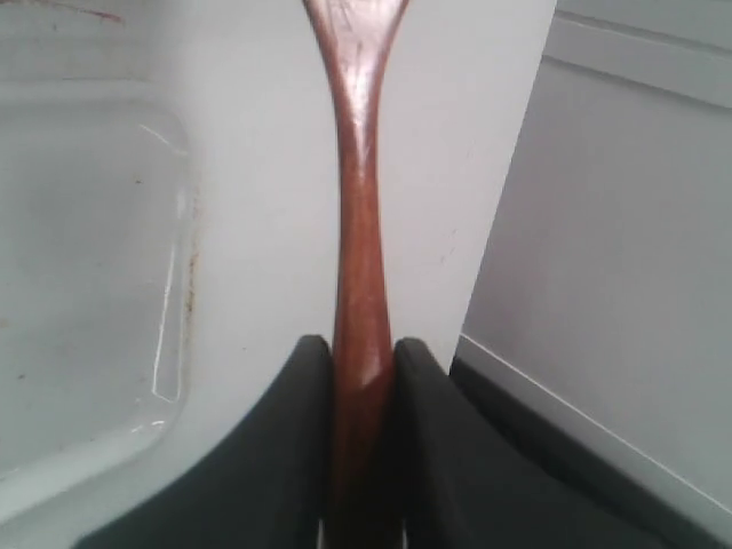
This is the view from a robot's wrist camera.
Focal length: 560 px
Prompt: Depth estimate for the point at (536, 18), please. [centimeters] Just the number.
Response: 46

Prompt: which one closer to camera, the point at (615, 368) or the wooden spoon @ (360, 229)?
Response: wooden spoon @ (360, 229)

Prompt: What's the straight distance from the point at (276, 180) over to the wooden spoon @ (360, 229)? [centimeters] Just the number.
Response: 21

Prompt: Please tell me the depth of the point at (447, 260) as seen from the camera. [centimeters] Just the number.
Response: 50

Prompt: How far does the point at (344, 252) lie from the point of view of this shot? [centimeters] Just the number.
Response: 11

Prompt: At what distance from the camera does the point at (114, 207) appear? [centimeters] Just the number.
Response: 25

